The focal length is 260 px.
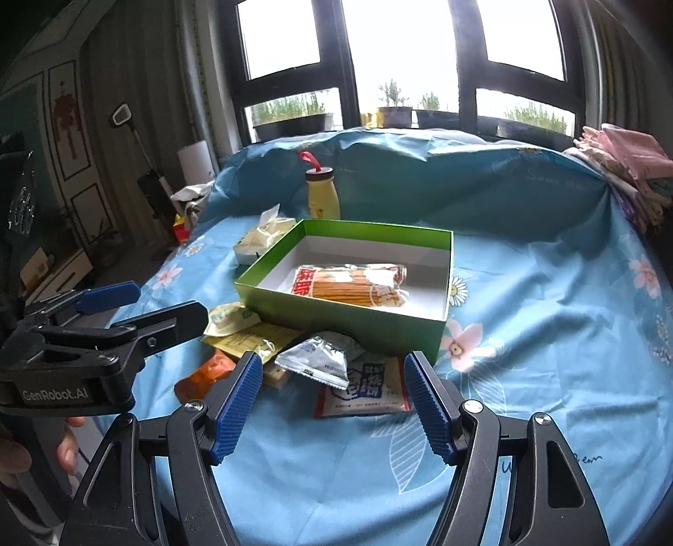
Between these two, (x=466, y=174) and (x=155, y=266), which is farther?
(x=155, y=266)

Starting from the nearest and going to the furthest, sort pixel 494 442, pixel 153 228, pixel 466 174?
pixel 494 442, pixel 466 174, pixel 153 228

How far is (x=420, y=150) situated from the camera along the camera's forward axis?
54.1 cm

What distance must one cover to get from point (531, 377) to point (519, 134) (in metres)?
1.32

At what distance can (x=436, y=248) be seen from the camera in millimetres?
398

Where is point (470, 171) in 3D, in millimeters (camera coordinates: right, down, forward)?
(313, -265, 493)

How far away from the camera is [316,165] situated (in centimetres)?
52.0

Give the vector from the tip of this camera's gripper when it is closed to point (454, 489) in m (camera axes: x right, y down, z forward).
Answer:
(0.029, 0.015, -0.084)

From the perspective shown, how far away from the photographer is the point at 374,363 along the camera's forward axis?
283mm

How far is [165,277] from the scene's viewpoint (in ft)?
1.67

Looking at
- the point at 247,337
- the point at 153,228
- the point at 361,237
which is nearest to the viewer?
the point at 247,337

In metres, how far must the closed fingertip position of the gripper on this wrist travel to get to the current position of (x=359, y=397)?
0.14

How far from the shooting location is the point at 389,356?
0.960 ft

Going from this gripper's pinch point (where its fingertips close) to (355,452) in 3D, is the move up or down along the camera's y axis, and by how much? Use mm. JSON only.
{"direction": "down", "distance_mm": 118}

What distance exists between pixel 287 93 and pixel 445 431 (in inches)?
59.78

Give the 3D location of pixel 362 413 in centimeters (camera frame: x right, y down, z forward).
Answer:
(2.8, 12.5, 23.5)

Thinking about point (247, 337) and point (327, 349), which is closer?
point (327, 349)

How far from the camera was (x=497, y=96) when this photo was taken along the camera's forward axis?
31.72 inches

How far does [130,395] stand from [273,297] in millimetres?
256

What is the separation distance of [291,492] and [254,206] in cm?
75.2

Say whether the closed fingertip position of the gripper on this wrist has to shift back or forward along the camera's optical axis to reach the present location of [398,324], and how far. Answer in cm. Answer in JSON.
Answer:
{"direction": "forward", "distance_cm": 12.9}

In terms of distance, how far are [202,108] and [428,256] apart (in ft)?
4.69

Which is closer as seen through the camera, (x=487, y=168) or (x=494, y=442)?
(x=494, y=442)

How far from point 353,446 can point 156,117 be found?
1834mm

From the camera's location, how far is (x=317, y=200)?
54.6 centimetres

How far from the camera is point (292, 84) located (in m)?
1.04

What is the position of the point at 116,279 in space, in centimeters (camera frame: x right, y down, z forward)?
(-167.5, -6.6, 147.4)
